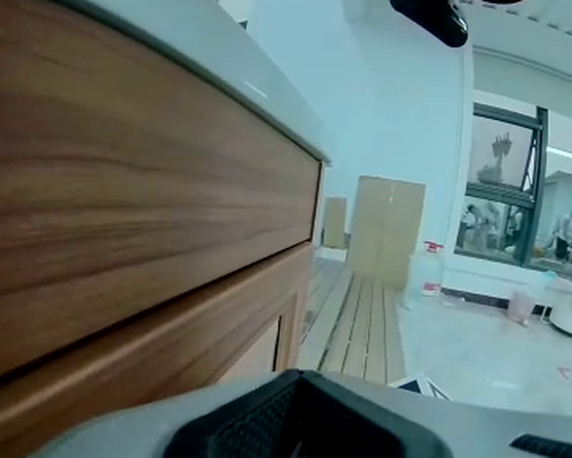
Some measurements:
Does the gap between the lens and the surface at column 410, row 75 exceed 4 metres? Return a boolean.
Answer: False
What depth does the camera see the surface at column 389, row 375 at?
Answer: Approximately 0.79 metres.
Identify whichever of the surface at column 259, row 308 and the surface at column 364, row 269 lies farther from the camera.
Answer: Probably the surface at column 364, row 269.
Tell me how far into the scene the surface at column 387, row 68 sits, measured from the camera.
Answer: It's roughly 1.95 metres from the lens.
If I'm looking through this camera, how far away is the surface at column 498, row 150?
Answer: Around 1.82 metres.
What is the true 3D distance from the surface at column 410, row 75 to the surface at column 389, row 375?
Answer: Around 2.42 metres, point to point.
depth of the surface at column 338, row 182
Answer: 2.19 metres, roughly.
